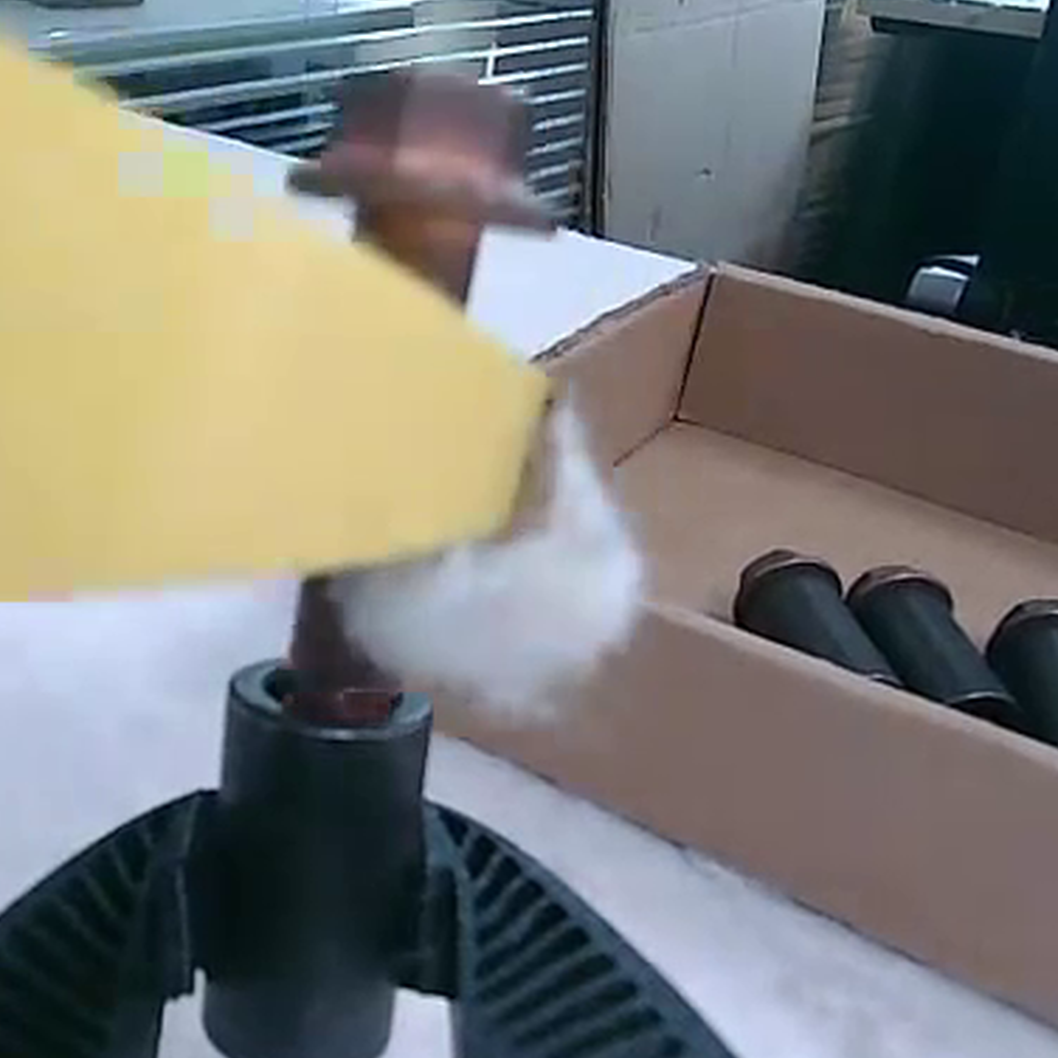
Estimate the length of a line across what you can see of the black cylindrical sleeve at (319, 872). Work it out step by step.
True size ≈ 2.1 cm
Edge pixels: (190, 859), (419, 883)
Size in pixels = √((419 − 190)² + (883 − 859)²) = 230 px
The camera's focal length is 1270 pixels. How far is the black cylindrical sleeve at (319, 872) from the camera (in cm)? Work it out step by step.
Distance = focal length × true size ÷ size in pixels = 1270 × 2.1 ÷ 230 = 11.6 cm
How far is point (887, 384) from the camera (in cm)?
29.4
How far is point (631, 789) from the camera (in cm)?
19.9
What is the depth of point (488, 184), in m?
0.097
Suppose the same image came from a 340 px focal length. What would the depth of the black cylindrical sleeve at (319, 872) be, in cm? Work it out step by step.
Distance = focal length × true size ÷ size in pixels = 340 × 2.1 ÷ 230 = 3.1 cm
